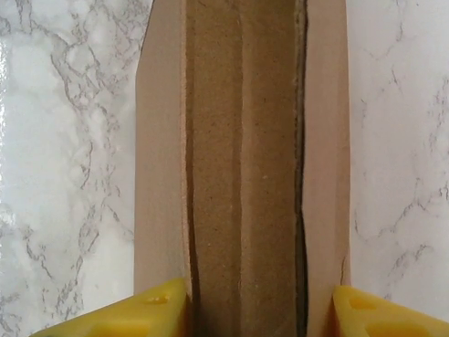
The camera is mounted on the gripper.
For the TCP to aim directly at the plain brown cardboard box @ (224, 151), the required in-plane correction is 8 mm left and 41 mm up.
